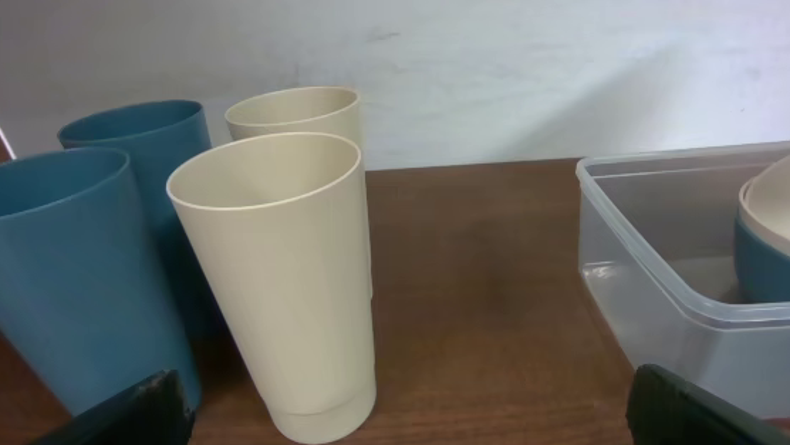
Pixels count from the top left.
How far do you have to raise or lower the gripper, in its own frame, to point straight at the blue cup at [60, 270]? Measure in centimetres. Move 3.8 centimetres down.
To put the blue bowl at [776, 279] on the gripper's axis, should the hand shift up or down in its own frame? It's down.
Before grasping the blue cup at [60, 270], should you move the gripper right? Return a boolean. false
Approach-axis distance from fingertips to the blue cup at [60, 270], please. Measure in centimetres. 10.9 centimetres in the pointing direction.
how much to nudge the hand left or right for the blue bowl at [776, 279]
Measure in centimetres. Something like 23.2 centimetres to the right.
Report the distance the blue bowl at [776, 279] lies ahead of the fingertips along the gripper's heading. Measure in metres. The blue bowl at [776, 279]: 0.177 metres.
